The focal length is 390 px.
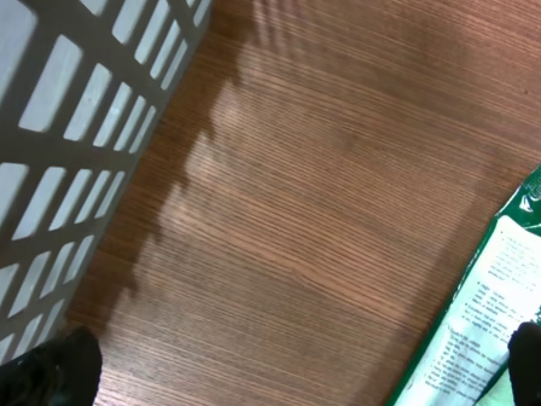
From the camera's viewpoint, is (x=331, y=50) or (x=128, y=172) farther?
(x=331, y=50)

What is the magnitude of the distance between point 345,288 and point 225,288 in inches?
3.07

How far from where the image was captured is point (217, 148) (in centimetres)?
25.6

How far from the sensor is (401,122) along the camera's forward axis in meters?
0.25

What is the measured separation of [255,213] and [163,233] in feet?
0.20

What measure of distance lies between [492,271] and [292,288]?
0.12 metres

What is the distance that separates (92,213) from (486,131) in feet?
0.79

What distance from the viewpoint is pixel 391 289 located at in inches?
9.83

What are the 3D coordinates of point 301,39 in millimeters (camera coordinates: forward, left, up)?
(254, -20, 106)

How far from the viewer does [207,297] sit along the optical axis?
25.6cm

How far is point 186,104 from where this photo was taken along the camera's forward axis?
0.26 meters

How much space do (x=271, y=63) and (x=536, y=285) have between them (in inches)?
8.62

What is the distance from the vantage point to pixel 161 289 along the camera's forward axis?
10.14 inches

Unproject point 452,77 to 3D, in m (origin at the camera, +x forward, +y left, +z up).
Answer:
(0.248, -0.119, 0.082)

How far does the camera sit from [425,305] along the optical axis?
0.815 feet

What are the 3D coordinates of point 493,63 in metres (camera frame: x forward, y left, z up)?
(0.247, -0.147, 0.092)

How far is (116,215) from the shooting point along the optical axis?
0.26m

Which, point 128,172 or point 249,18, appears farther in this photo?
point 249,18

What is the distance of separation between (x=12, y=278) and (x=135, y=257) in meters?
0.11

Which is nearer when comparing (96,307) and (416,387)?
(416,387)

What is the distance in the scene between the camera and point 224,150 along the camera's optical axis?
0.26 m
